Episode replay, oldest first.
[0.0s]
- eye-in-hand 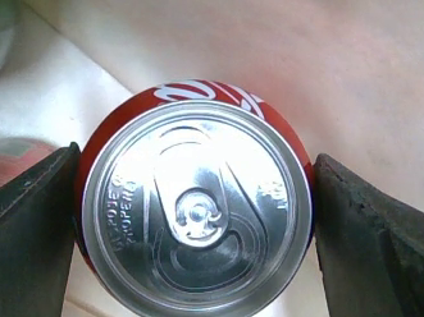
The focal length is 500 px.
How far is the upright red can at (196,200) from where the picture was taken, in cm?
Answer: The depth is 12.0 centimetres.
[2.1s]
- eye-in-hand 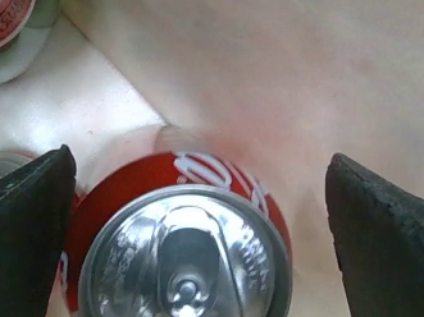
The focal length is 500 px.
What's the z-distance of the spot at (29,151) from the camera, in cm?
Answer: Close to 22.6 centimetres.
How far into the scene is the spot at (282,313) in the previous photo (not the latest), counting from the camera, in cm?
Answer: The spot at (282,313) in the previous photo (not the latest) sits about 27.6 centimetres away.
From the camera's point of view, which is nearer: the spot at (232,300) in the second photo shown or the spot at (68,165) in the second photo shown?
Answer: It looks like the spot at (232,300) in the second photo shown is nearer.
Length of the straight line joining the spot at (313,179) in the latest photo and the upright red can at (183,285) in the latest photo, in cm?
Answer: My estimate is 9.4 centimetres.
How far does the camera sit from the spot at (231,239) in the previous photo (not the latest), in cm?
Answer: Somewhere near 12.1 centimetres.
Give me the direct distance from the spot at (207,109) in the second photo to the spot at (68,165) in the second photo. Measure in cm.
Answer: ~8.4 centimetres
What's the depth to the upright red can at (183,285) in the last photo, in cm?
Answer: 12.5 centimetres or so.
